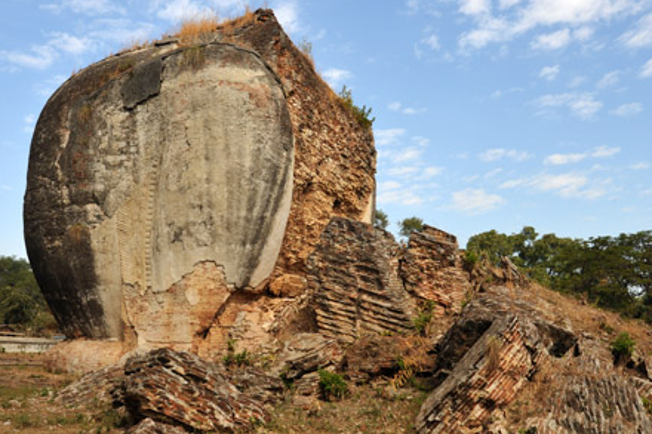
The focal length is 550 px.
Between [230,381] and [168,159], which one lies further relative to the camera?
[168,159]

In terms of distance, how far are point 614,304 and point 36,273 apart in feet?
70.7

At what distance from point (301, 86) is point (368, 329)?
4.97 m

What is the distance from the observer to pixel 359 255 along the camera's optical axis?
980 cm

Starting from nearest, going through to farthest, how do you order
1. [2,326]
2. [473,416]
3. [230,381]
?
1. [473,416]
2. [230,381]
3. [2,326]

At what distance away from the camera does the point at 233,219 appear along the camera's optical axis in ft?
30.2

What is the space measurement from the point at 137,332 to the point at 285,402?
9.87 feet

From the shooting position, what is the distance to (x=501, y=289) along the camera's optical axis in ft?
34.8

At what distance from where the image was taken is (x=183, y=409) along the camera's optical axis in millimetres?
6421

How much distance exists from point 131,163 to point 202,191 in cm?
146

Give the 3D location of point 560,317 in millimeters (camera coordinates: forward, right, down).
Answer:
(9877, 4166, 1790)

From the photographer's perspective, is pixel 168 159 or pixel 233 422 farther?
pixel 168 159

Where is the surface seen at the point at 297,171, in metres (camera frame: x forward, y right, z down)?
(10.46, -0.56, -0.88)

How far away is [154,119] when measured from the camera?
9634mm

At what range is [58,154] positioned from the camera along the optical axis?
9881 mm

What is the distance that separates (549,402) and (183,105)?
7.27 m

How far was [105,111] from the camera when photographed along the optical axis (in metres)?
9.84

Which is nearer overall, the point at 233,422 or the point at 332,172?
the point at 233,422

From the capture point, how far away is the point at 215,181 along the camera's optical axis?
925 centimetres

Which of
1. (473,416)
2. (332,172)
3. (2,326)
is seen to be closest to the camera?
(473,416)

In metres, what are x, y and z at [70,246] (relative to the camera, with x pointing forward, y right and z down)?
(9.47, -4.51, 0.52)

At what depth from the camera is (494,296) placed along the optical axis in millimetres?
9420

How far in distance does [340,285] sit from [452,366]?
101 inches
